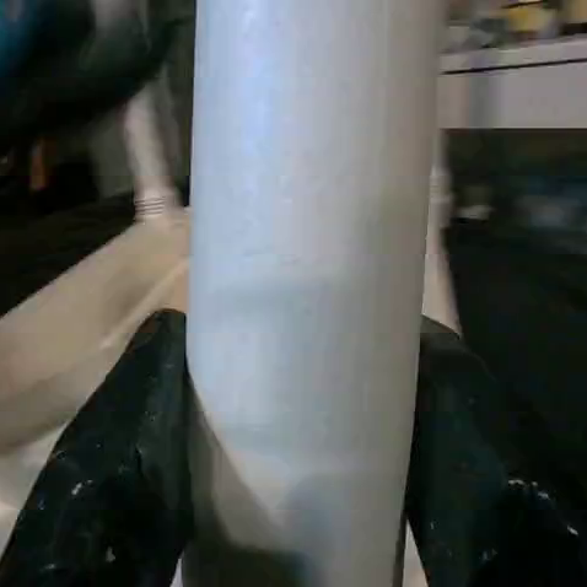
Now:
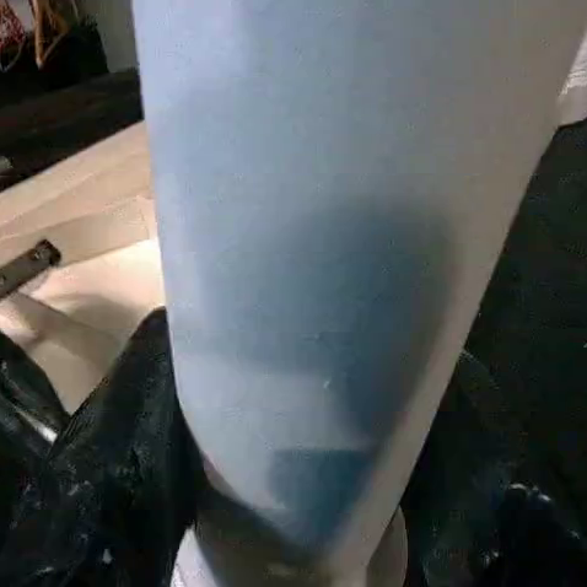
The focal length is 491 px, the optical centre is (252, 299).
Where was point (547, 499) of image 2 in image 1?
on the gripper
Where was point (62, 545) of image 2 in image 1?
on the gripper
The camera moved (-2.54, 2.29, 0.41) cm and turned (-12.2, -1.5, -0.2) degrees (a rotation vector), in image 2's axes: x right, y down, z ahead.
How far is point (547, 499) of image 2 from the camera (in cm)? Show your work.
In image 1: it moves with the camera, so can't triangulate
Depth ≈ 5.6 cm
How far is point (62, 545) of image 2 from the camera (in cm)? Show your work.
In image 1: it moves with the camera, so can't triangulate
Depth ≈ 5.1 cm
